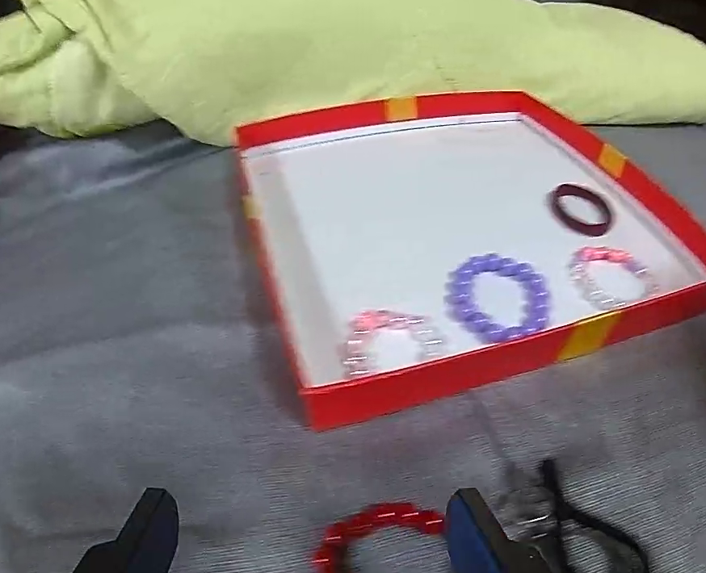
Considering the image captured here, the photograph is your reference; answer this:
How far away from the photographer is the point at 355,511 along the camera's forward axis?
0.175 meters

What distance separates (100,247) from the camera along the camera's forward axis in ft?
1.049

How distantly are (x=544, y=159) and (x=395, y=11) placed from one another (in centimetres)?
17.8

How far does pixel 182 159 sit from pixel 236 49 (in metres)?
0.109

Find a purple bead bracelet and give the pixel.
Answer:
(498, 297)

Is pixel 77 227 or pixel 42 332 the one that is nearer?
pixel 42 332

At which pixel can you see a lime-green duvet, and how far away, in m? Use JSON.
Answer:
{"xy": [308, 32], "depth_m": 0.372}

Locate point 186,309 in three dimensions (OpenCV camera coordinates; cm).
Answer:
(-9.1, 1.1, 26.2)

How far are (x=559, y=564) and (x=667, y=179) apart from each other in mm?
359

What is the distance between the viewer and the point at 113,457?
0.193 meters

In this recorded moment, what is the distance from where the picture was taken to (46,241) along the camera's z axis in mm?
343

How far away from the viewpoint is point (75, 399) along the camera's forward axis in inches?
8.54

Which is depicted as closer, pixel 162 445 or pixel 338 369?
pixel 162 445

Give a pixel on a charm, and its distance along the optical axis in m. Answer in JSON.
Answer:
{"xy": [584, 533], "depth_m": 0.162}

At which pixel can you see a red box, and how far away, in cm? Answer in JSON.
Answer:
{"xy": [665, 316], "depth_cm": 23.0}

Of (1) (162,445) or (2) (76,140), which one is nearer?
(1) (162,445)

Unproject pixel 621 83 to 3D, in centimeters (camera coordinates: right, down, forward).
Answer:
(27.5, -21.8, 42.6)

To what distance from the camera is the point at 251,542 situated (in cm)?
16.4

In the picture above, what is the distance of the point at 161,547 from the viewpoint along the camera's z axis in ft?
0.294

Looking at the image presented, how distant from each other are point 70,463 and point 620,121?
0.549 metres

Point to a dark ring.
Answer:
(579, 209)

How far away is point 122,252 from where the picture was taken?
12.21 inches
